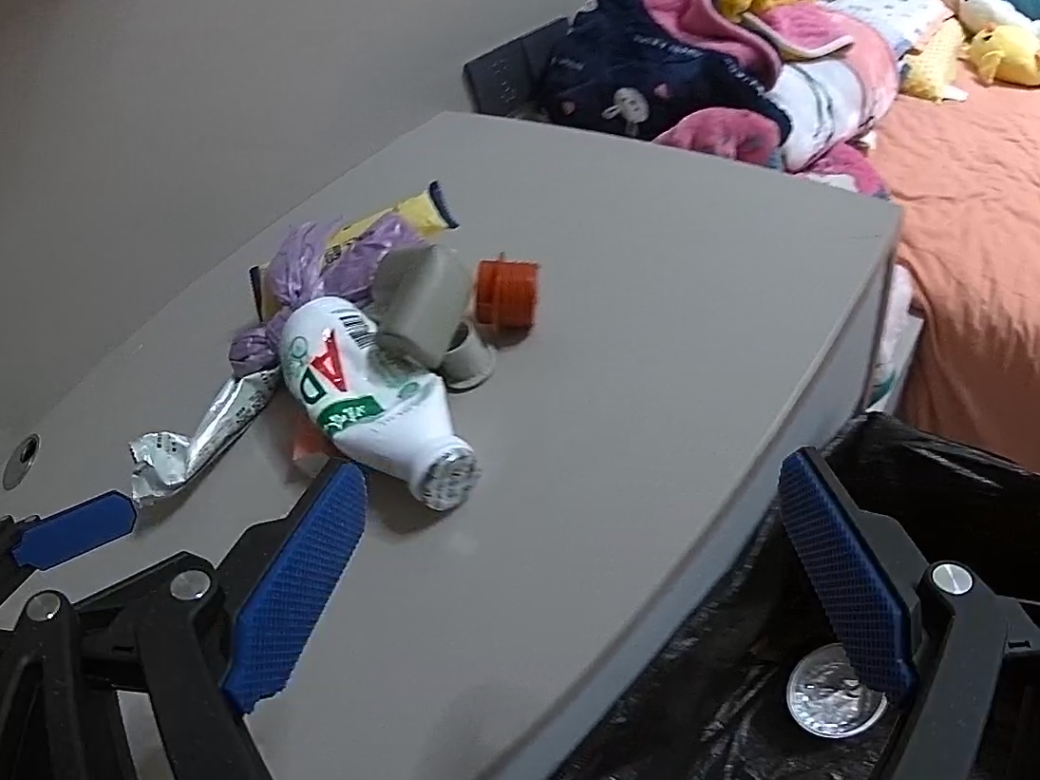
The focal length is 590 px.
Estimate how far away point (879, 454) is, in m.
0.312
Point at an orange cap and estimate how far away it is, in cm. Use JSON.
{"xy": [502, 285], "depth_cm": 29.7}
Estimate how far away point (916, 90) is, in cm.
97.9
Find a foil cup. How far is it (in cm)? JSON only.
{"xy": [830, 701], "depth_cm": 33.6}
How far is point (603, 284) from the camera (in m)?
0.336
